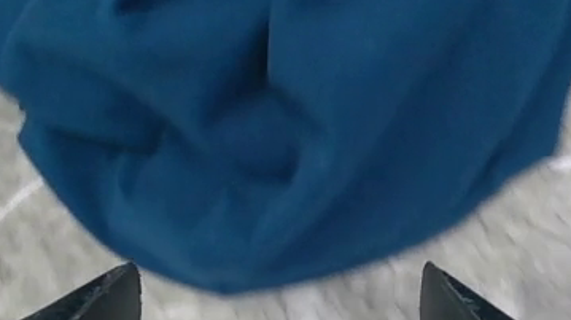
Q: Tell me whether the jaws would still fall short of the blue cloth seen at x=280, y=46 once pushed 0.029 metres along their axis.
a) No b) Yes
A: b)
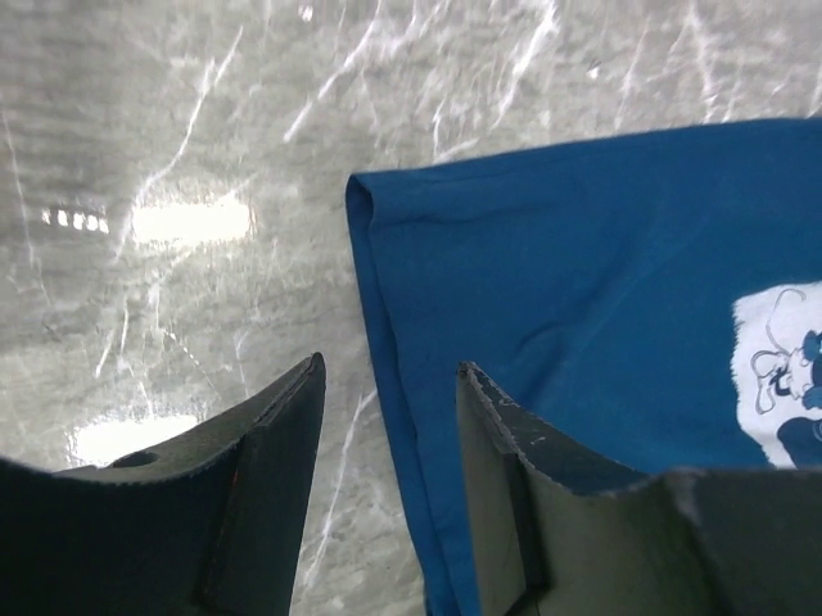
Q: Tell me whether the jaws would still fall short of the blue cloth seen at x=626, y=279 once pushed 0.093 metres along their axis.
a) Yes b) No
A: a)
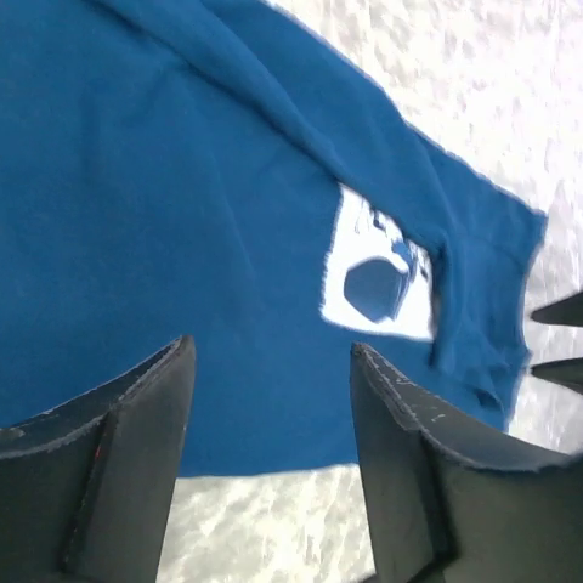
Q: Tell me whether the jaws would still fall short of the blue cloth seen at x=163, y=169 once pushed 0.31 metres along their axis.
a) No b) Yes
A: a)
